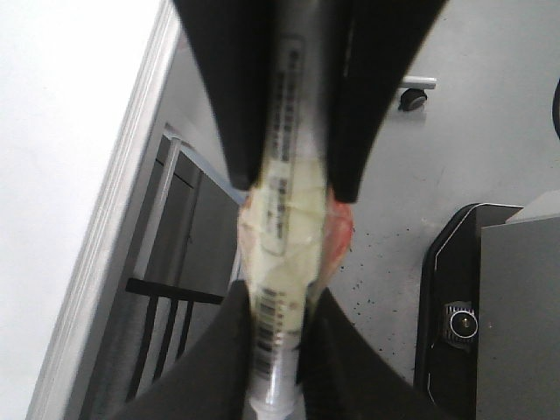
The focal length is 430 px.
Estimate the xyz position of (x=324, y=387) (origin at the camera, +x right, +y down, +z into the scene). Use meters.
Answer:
(0.008, 0.036, 0.080)

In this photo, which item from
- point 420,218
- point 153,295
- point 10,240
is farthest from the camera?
point 420,218

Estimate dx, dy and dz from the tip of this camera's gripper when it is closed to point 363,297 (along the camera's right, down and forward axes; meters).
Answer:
(0.193, 0.210, 0.889)

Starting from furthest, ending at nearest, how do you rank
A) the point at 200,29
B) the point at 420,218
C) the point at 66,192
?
the point at 420,218, the point at 66,192, the point at 200,29

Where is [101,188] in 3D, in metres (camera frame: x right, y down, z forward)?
(-0.111, -0.002, 0.269)

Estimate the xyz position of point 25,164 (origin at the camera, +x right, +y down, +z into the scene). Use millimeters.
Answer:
(-141, -15, 242)

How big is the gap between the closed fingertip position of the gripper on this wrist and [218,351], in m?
0.039

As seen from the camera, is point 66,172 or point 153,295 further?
point 153,295

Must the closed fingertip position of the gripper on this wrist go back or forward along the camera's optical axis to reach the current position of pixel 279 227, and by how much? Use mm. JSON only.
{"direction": "back", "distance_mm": 32}

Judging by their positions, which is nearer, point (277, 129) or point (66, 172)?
point (277, 129)

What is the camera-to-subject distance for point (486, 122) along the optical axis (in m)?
1.079

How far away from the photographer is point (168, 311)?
1.369ft

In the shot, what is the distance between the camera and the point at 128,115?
0.928 ft

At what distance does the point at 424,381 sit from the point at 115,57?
83.2 cm

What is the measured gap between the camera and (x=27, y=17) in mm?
244

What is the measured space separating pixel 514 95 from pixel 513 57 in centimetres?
11.2

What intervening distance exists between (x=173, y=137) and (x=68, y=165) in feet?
0.480

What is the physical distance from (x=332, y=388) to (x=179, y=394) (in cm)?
2.4

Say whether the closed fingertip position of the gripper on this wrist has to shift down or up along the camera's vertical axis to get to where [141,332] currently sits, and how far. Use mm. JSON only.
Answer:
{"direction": "down", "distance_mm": 89}

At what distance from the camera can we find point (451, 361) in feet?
2.707

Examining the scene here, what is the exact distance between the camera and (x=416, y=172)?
3.518 ft

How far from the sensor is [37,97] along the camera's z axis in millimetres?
247

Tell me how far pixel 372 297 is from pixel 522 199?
418 mm

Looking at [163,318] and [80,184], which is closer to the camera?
[80,184]

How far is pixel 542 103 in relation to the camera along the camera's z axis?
3.513 ft

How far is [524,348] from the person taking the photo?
64.3 centimetres

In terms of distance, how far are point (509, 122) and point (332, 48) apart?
3.768 feet
